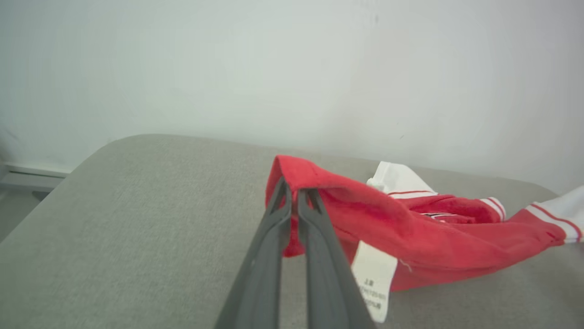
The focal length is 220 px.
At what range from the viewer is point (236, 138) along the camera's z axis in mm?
571

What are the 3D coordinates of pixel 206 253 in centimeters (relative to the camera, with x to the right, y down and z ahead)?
(-8.8, 10.0, 23.0)

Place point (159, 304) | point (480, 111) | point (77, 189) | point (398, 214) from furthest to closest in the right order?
point (480, 111)
point (77, 189)
point (159, 304)
point (398, 214)

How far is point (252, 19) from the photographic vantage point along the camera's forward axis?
16.70 inches

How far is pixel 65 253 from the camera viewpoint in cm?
21.1

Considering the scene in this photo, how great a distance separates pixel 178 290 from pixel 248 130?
0.41m

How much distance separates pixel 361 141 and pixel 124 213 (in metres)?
0.52

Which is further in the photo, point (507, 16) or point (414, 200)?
point (507, 16)

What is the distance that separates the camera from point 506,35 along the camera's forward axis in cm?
45.5

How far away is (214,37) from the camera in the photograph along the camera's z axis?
439 mm

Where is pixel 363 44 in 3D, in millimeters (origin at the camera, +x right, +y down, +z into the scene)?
(151, -236, 458)

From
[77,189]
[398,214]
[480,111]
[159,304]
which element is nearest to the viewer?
[398,214]

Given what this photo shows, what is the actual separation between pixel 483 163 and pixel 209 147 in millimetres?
777

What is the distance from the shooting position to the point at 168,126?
545 mm

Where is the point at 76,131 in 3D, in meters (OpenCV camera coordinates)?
(-0.541, -0.068, 0.540)

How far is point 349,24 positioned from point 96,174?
0.50m

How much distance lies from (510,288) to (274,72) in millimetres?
512

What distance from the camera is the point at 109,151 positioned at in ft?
1.16

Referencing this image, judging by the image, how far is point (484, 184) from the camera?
1.540ft

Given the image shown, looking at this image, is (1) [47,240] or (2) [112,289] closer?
(2) [112,289]

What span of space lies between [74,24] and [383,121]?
2.284 ft

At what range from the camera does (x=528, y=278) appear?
0.27 metres

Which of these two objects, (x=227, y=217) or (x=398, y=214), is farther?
(x=227, y=217)
